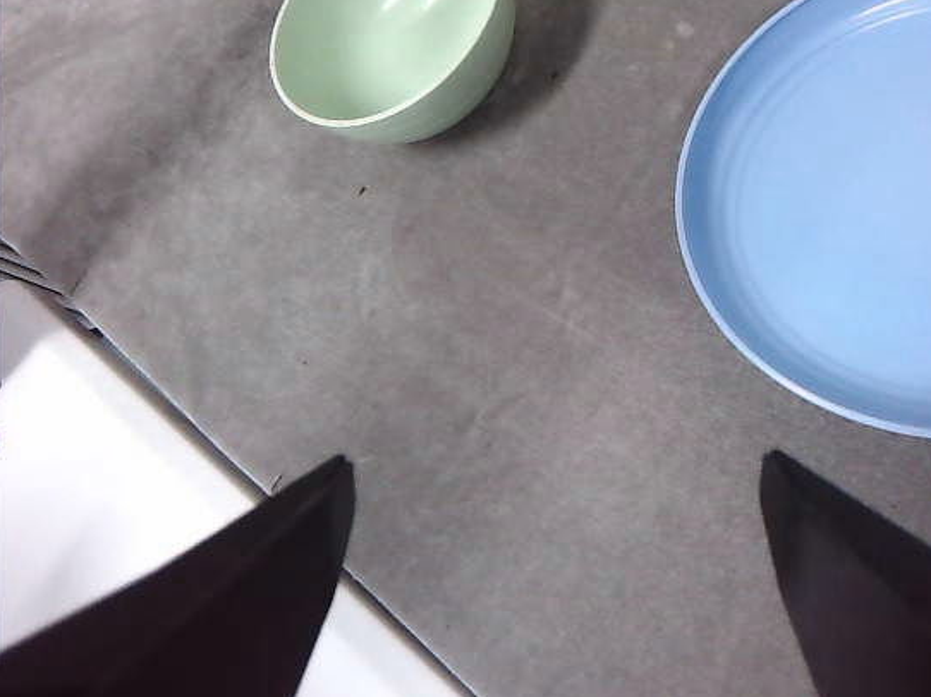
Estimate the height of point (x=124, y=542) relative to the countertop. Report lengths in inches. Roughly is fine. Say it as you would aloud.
Zero inches.
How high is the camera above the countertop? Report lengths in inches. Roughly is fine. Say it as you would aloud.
Twelve inches.
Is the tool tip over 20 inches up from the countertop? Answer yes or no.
No.
